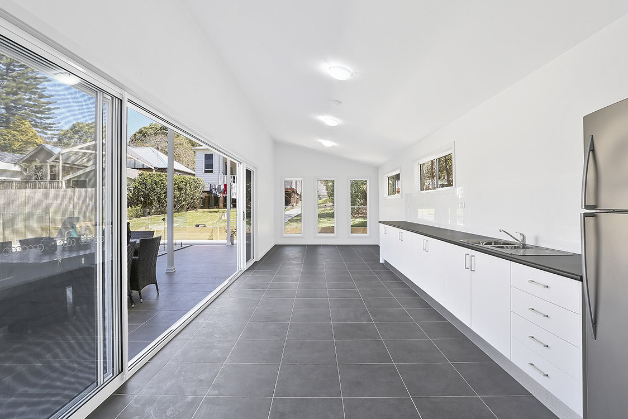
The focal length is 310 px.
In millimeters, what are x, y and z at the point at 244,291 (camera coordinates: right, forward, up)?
(-1009, 4525, -1204)

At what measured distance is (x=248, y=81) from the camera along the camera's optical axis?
475cm

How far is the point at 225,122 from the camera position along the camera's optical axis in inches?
173

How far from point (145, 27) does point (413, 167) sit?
4.94 m

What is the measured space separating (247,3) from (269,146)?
5.71 metres

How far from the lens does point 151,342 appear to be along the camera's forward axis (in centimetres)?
283

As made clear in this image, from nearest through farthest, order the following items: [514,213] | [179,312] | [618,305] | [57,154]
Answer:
[618,305] → [57,154] → [514,213] → [179,312]

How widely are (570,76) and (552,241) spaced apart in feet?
4.21

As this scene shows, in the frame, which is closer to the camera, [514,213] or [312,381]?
[312,381]

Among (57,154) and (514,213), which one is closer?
(57,154)

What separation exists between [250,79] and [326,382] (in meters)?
4.15

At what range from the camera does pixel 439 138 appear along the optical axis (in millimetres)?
4831

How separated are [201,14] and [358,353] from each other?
3.56m

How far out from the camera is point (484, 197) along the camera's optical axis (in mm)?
3549

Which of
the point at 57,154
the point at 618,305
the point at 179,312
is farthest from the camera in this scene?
the point at 179,312

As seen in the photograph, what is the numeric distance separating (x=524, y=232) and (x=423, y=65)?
6.09 feet

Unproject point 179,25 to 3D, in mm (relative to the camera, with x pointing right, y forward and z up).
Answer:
(-1259, 2886, 1717)

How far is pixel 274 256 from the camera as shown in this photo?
24.8 feet

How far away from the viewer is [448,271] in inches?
130

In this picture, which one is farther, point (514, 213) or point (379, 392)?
point (514, 213)

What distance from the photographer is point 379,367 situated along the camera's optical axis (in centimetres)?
241

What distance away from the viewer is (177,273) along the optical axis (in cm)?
578

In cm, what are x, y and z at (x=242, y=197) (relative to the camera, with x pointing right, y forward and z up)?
(-138, 595, 23)
